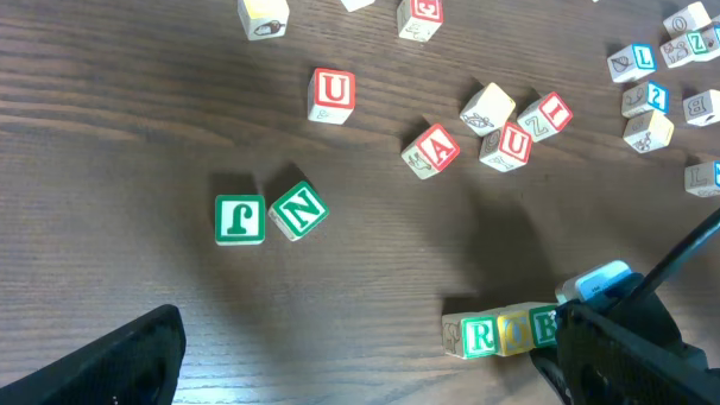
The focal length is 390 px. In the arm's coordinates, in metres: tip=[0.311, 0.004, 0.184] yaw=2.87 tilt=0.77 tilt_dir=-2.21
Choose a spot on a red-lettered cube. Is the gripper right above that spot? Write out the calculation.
Red-lettered cube: pixel (332, 92)
Where the gripper would land: (275, 302)
Error right in the picture ~ 0.026 m
Error up in the picture ~ 0.152 m
Picture right, in the arm's axes = (cos(yaw), sin(yaw)) = (cos(2.87), sin(2.87)) = (-0.963, 0.268)
Picture up, in the arm's axes = (-sin(yaw), cos(yaw)) = (-0.268, -0.963)
Move = error right * picture right + error up * picture up = 0.026 * (-0.963, 0.268) + 0.152 * (-0.268, -0.963) = (-0.066, -0.139) m
Goal = tip + move = (0.311, 0.004) + (-0.066, -0.139) = (0.245, -0.135) m
Distance to move = sqrt((-0.066)**2 + (-0.139)**2) = 0.154 m
Lined up (within 0.02 m)? 0.154 >= 0.02, so no
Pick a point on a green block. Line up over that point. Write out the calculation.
Green block: pixel (239, 209)
Where the gripper would land: (275, 302)
Error right in the picture ~ -0.031 m
Error up in the picture ~ 0.059 m
Picture right, in the arm's axes = (cos(yaw), sin(yaw)) = (cos(2.87), sin(2.87)) = (-0.963, 0.268)
Picture up, in the arm's axes = (-sin(yaw), cos(yaw)) = (-0.268, -0.963)
Move = error right * picture right + error up * picture up = -0.031 * (-0.963, 0.268) + 0.059 * (-0.268, -0.963) = (0.014, -0.065) m
Goal = tip + move = (0.311, 0.004) + (0.014, -0.065) = (0.325, -0.061) m
Distance to move = sqrt(0.014**2 + (-0.065)**2) = 0.066 m
Lined up before moving (within 0.02 m)? 0.066 >= 0.02, so no
